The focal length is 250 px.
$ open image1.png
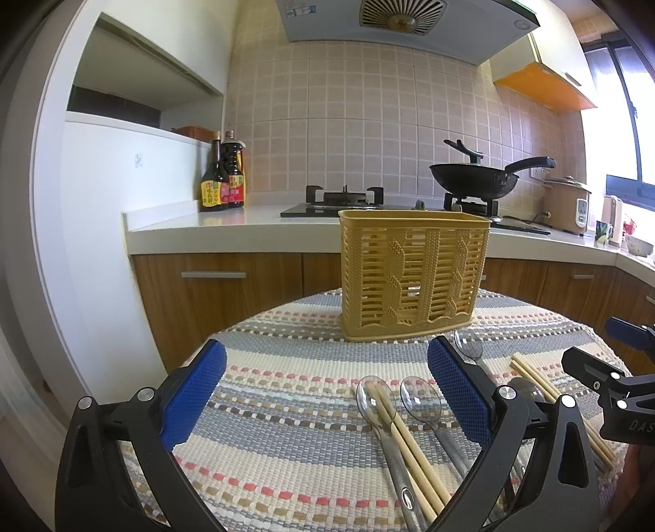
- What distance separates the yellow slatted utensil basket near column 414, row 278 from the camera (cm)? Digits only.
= 26.7
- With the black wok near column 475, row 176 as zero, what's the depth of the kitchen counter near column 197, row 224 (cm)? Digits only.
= -14.6
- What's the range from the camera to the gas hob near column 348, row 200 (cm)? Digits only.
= 67.3
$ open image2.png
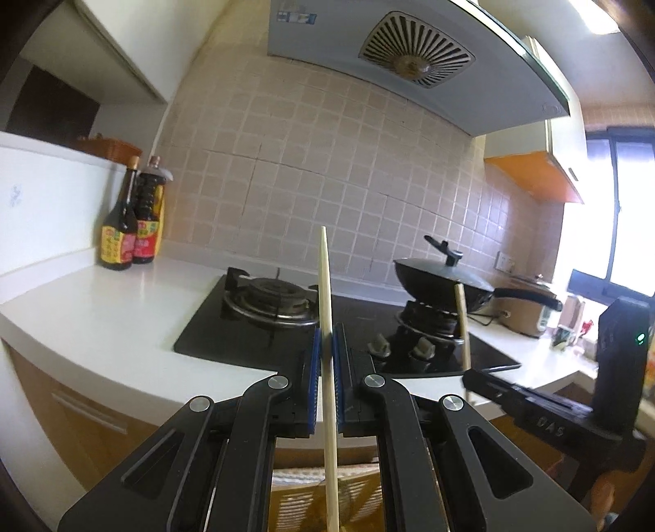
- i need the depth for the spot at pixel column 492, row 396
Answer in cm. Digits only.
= 14.2
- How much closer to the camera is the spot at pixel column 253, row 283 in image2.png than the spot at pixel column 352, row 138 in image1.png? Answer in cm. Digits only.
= 38.6
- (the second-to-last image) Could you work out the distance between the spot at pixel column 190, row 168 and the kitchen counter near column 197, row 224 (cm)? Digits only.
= 38.8
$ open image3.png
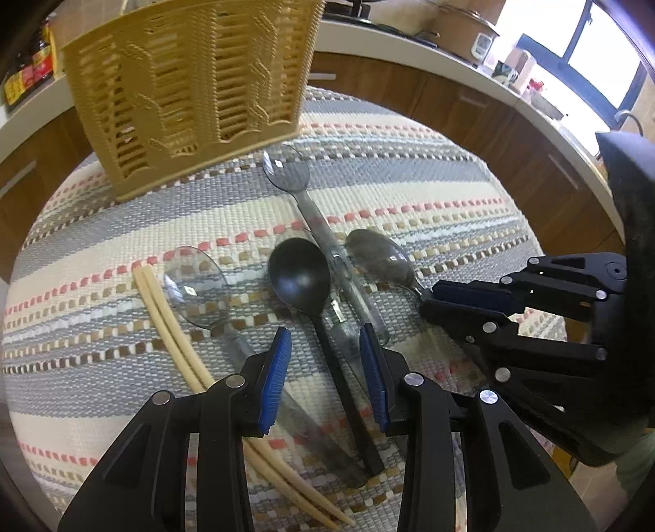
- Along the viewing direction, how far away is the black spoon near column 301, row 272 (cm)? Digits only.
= 13.3
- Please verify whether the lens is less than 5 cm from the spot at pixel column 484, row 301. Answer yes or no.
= no
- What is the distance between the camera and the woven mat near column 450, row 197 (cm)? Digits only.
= 22.0
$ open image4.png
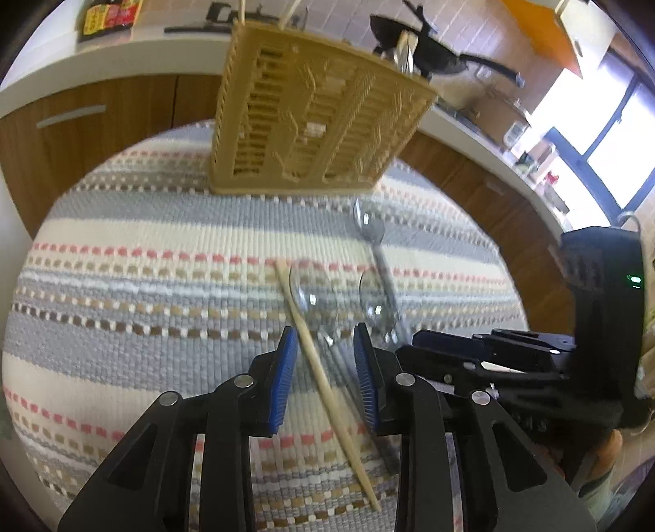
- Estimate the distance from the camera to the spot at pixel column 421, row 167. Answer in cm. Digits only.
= 49.0
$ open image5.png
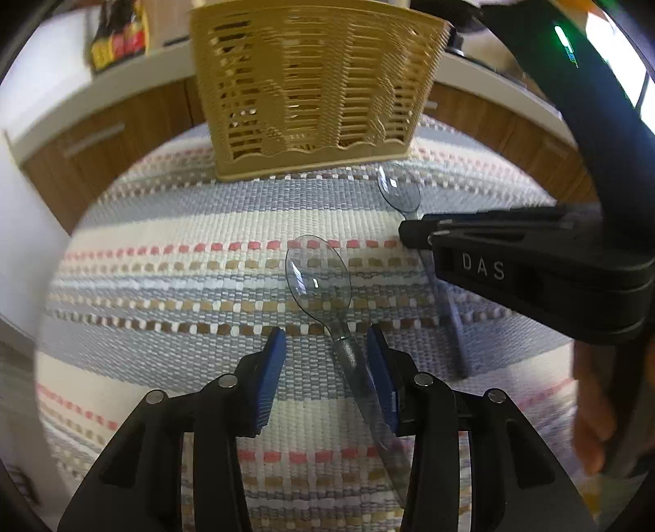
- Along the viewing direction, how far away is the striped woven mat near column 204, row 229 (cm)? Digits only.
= 16.4
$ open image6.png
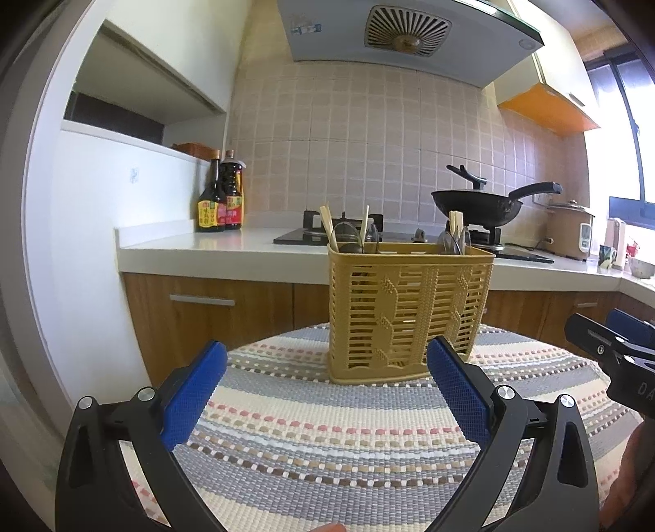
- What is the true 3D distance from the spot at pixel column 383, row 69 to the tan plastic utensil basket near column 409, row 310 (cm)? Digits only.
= 109.4
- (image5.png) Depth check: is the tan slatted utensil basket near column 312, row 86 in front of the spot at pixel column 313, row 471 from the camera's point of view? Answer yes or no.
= no
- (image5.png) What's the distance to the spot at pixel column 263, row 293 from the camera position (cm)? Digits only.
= 14.3
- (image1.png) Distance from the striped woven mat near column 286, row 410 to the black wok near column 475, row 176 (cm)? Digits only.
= 71.8
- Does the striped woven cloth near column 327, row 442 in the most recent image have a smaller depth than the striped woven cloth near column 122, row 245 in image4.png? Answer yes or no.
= no
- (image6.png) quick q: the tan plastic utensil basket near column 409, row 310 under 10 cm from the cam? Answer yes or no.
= no
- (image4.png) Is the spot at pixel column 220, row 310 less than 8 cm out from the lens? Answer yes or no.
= no
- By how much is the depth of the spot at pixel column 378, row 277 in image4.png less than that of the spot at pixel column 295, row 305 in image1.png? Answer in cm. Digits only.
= 16.2
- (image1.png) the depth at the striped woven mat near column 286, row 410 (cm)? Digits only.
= 19.7
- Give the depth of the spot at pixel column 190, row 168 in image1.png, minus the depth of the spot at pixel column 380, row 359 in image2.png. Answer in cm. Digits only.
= 28.6
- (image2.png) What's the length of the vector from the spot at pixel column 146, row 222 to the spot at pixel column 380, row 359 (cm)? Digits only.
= 63.6
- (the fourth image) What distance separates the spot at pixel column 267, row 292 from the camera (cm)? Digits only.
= 17.1
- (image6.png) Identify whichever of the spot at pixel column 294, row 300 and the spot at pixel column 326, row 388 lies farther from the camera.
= spot at pixel column 294, row 300
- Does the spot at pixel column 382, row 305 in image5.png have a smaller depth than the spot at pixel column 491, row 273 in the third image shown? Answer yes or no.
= yes
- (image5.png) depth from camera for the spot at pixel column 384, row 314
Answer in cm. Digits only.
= 14.2
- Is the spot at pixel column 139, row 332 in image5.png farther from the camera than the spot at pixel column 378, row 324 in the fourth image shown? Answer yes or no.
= no
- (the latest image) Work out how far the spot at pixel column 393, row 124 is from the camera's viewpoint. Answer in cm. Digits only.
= 88.0
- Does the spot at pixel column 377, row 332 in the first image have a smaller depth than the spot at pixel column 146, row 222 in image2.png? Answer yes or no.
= yes
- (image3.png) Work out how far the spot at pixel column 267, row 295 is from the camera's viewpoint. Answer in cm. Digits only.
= 14.3
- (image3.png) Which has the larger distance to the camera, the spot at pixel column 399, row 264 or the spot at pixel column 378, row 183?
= spot at pixel column 378, row 183
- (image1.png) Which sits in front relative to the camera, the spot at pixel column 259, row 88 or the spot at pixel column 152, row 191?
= spot at pixel column 152, row 191
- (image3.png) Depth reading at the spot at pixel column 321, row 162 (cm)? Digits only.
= 20.4
